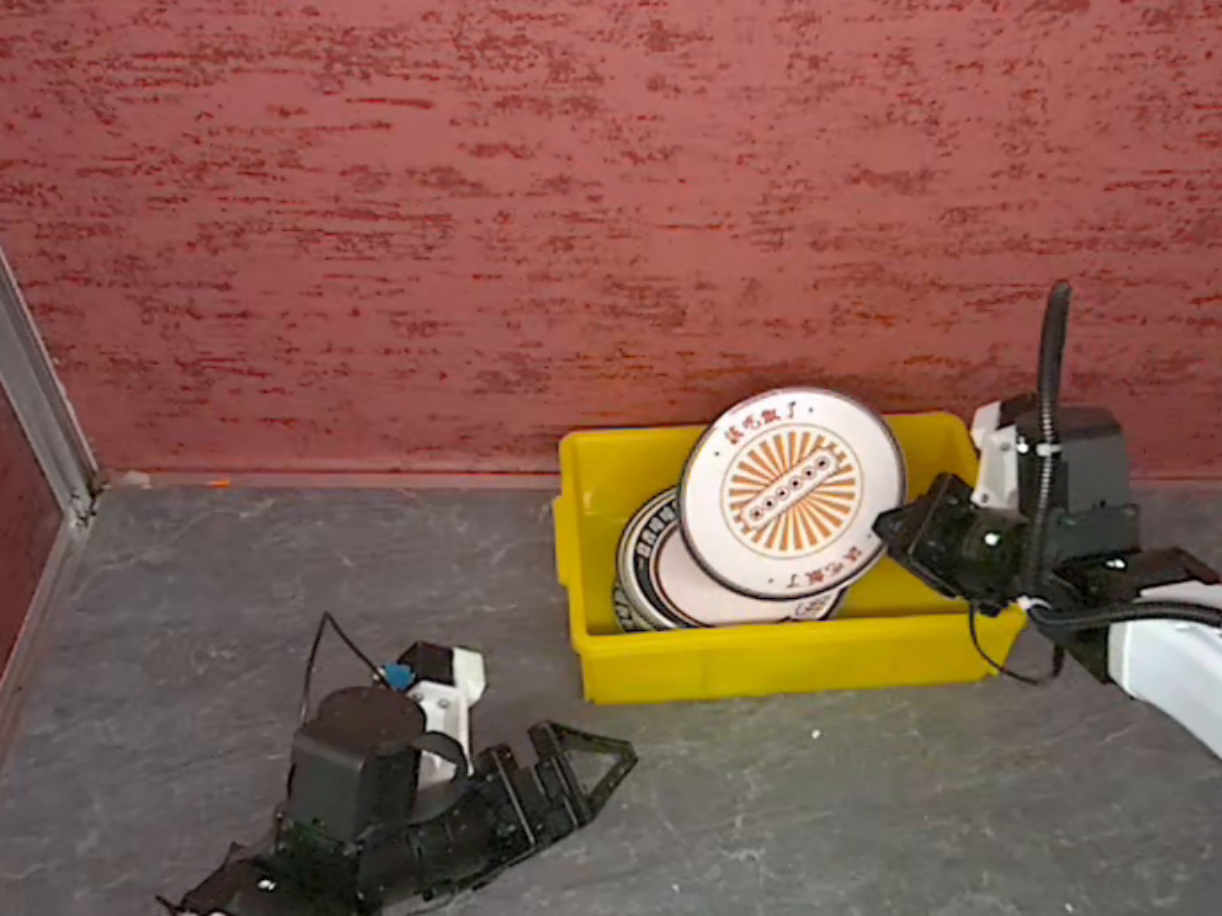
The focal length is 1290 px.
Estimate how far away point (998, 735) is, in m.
1.08
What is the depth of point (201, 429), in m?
1.24
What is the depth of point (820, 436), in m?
1.02
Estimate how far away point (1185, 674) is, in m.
0.66
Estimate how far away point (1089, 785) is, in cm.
104.2
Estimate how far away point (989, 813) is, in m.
1.02
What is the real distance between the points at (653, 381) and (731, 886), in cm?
47.5
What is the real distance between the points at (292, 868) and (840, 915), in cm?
44.8
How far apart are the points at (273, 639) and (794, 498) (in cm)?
47.1
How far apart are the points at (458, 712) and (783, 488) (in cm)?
35.6
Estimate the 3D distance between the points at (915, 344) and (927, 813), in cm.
42.3
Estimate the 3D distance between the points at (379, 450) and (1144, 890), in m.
0.79
